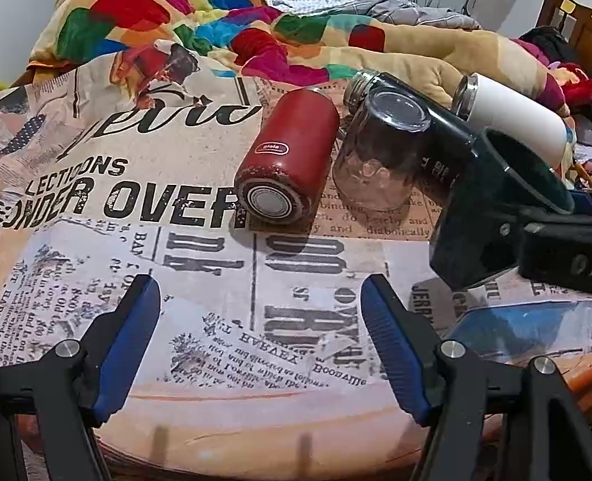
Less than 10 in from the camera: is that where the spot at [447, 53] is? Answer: No.
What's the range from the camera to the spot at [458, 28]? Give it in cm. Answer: 61.4 cm.
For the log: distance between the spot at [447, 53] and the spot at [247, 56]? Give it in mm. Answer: 438 mm.
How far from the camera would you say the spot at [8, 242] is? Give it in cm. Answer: 25.9 cm.
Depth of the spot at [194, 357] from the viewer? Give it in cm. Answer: 19.9 cm.
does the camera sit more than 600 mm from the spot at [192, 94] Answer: No.
